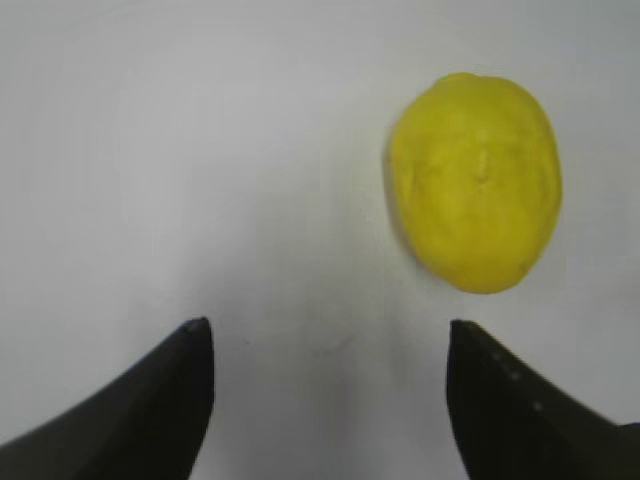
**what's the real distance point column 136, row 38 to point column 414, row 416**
approximately 7.9 inches

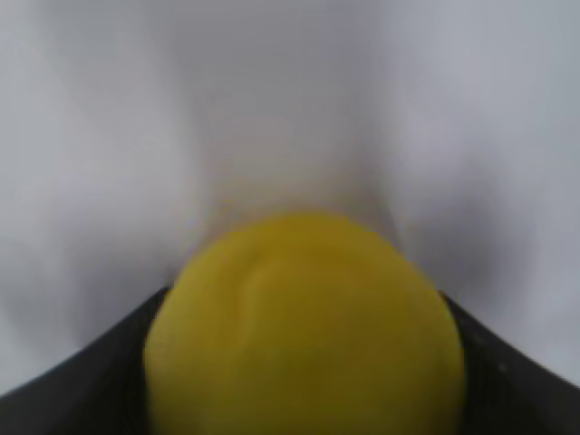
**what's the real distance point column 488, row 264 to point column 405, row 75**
approximately 2.4 inches

